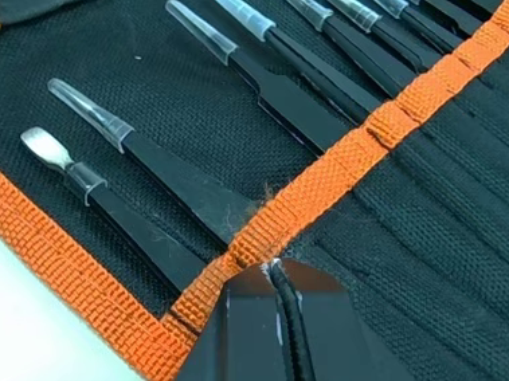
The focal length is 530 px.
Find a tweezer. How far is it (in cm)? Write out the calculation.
Pixel: (302, 116)
Edges: (168, 11), (335, 141)
Size in pixels = √((335 − 168)² + (141 − 11)²) = 212 px
True size ≈ 5.5 cm
Depth = focal length × true size ÷ size in pixels = 530 × 5.5 ÷ 212 = 13.8 cm
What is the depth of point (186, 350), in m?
0.098
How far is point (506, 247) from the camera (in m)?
0.116
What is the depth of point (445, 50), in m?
0.147
